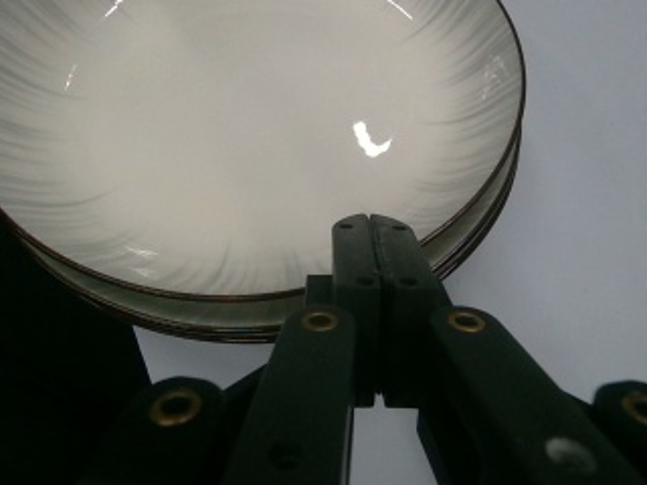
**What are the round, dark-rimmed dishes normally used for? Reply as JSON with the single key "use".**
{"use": "serving food"}

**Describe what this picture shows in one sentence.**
A closed black robot gripper is in front of a stack of shiny pale dishes with dark rims, resting on a plain light surface.

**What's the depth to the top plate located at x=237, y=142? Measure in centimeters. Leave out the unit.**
18.0

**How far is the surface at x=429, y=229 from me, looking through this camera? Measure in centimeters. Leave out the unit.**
14.7

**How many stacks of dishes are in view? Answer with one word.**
One

